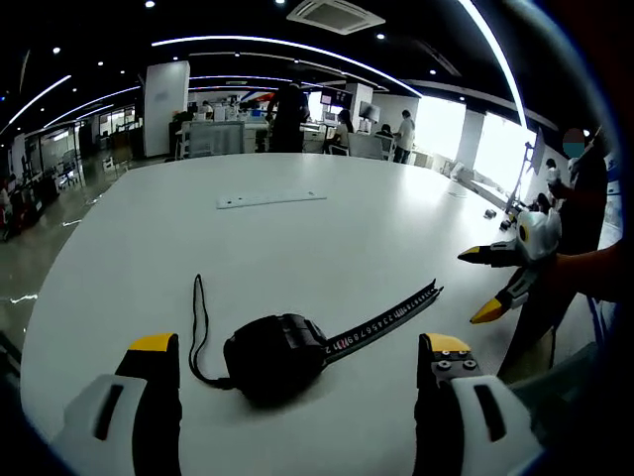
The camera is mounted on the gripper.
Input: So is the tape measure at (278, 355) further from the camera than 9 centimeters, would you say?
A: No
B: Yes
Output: B: Yes
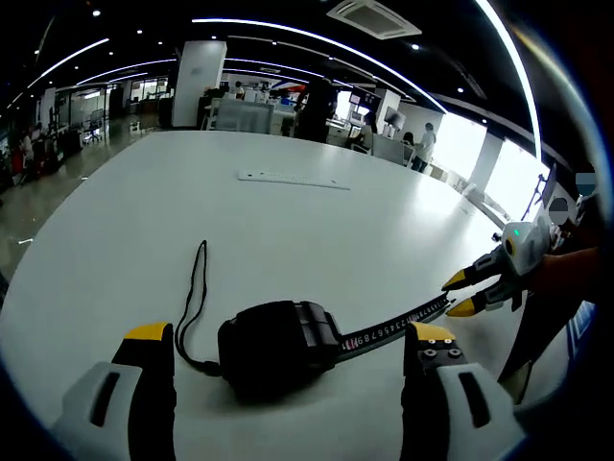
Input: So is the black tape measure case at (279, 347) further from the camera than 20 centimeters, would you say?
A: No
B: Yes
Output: A: No
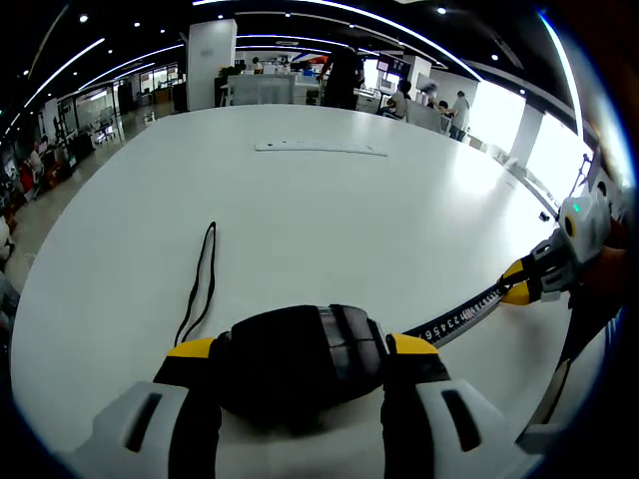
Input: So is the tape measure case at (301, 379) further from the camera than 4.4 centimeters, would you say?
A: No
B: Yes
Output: B: Yes
